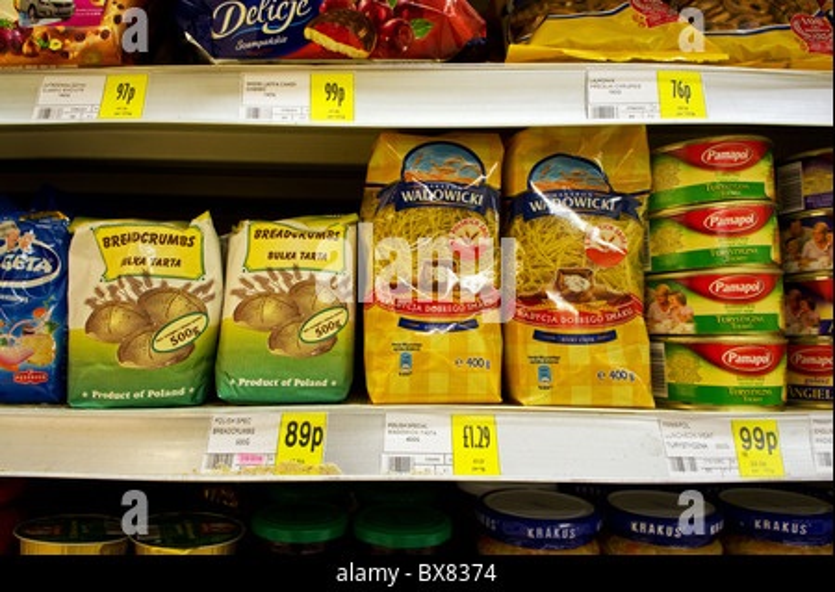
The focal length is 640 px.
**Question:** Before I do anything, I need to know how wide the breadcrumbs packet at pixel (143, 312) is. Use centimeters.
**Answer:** 11.4 centimetres

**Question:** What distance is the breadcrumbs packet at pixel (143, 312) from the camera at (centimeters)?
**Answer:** 48.7 centimetres

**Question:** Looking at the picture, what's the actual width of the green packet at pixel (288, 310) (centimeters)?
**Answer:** 9.9 centimetres

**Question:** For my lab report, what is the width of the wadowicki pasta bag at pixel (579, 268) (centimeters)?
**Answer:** 9.9 centimetres

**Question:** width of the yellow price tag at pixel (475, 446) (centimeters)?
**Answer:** 3.2 centimetres

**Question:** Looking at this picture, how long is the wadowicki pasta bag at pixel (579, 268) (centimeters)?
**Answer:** 21.8 centimetres

